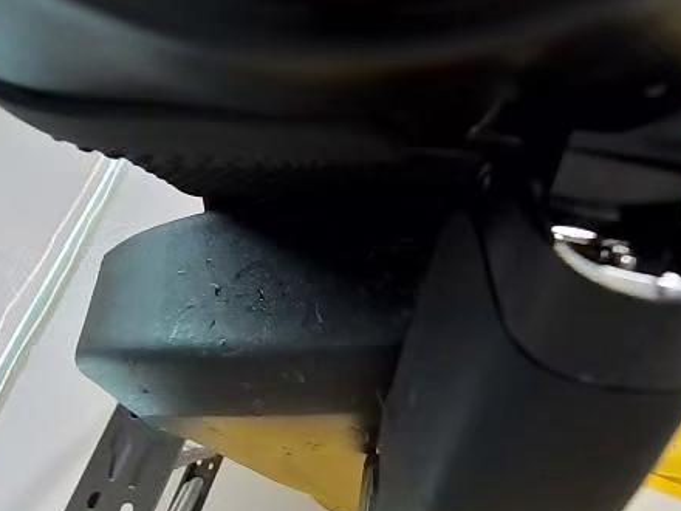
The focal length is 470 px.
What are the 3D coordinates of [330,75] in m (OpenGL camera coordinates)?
(-0.001, 0.019, -0.051)

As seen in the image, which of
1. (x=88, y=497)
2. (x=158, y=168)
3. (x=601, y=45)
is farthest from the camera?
(x=88, y=497)

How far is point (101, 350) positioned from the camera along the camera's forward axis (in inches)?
3.42

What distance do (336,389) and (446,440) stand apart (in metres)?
0.02

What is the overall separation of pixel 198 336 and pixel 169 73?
0.04 meters

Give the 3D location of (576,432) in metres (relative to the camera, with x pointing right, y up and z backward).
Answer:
(0.031, -0.023, -0.059)

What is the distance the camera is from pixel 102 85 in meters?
0.05

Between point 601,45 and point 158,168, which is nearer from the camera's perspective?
point 601,45

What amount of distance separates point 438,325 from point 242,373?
3.5cm

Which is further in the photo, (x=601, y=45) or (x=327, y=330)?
(x=327, y=330)

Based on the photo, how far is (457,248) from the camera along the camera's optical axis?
6.5 centimetres

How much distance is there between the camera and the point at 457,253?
6.4 cm

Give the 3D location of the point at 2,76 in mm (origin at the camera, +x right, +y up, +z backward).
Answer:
(-38, 20, -55)

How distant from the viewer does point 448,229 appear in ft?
0.23

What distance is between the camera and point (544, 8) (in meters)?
0.05

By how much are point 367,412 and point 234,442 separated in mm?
36

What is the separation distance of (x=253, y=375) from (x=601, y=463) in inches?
2.14

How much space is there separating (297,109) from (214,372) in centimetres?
4.9

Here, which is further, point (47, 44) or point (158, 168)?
point (158, 168)

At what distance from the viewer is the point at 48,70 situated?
0.174ft

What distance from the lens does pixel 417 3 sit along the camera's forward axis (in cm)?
4.7

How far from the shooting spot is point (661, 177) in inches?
2.19

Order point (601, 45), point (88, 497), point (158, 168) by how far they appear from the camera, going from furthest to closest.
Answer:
point (88, 497) → point (158, 168) → point (601, 45)
